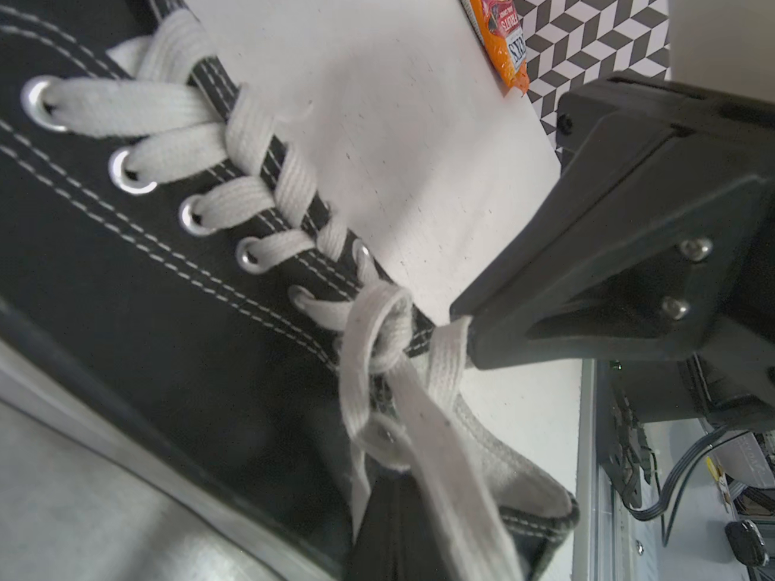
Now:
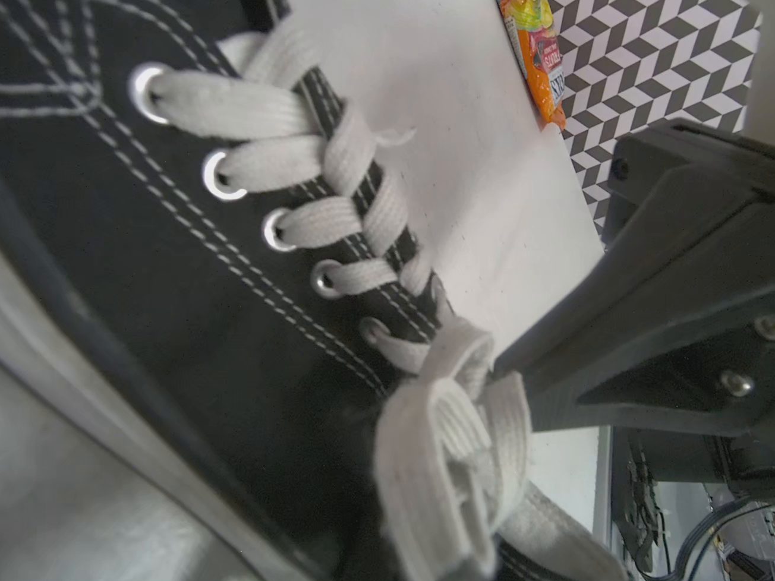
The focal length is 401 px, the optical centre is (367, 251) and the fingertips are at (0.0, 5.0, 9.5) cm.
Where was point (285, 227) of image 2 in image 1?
[200, 212]
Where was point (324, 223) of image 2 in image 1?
[234, 202]
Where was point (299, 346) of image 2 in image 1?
[234, 321]
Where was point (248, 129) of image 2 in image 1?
[144, 125]
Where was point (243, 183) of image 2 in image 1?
[151, 176]
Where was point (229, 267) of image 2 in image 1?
[150, 255]
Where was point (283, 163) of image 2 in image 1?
[185, 152]
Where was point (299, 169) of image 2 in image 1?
[203, 156]
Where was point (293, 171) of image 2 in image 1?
[197, 159]
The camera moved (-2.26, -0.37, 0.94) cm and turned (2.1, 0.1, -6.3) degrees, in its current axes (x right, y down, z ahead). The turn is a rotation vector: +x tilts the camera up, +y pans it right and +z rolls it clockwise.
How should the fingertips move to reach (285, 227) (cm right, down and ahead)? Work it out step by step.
Match in image 1: (200, 212)
Lens distortion: small
Corrected for the turn = (200, 212) rotated by (-2.1, -0.1, 6.3) degrees = (204, 209)
Parallax in x = 204 - 285 = -81 px
Pixels from centre = 204 - 367 = -163 px
Depth = (focal length × move right - pixels from centre × move ahead) / parallax = (401 × (-2.26) - (-163) × 0.94) / (-81) = (-906.26 - (-153.22)) / (-81) = -753.04 / (-81) = 9.3 cm
Right of the camera = (x - centre x) × depth / focal length = (285 - 367) × 9.3 / 401 = -1.9 cm
Down from the camera = (y - centre y) × depth / focal length = (227 - 251) × 9.3 / 401 = -0.6 cm
Offset = (right, down, depth) - fingertips = (-1.9, -0.6, 9.3) - (0.0, 5.0, 9.5) = (-1.9, -5.6, -0.2) cm
Is that point where the fingertips would close? no
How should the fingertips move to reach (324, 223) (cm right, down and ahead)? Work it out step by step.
Match in image 1: (234, 202)
Lens distortion: small
Corrected for the turn = (234, 202) rotated by (-2.1, -0.1, 6.3) degrees = (239, 203)
Parallax in x = 239 - 324 = -85 px
Pixels from centre = 239 - 367 = -128 px
Depth = (focal length × move right - pixels from centre × move ahead) / parallax = (401 × (-2.26) - (-128) × 0.94) / (-85) = (-906.26 - (-120.32)) / (-85) = -785.94 / (-85) = 9.2 cm
Right of the camera = (x - centre x) × depth / focal length = (324 - 367) × 9.2 / 401 = -1.0 cm
Down from the camera = (y - centre y) × depth / focal length = (223 - 251) × 9.2 / 401 = -0.6 cm
Offset = (right, down, depth) - fingertips = (-1.0, -0.6, 9.2) - (0.0, 5.0, 9.5) = (-1.0, -5.6, -0.3) cm
Is that point where the fingertips would close? no
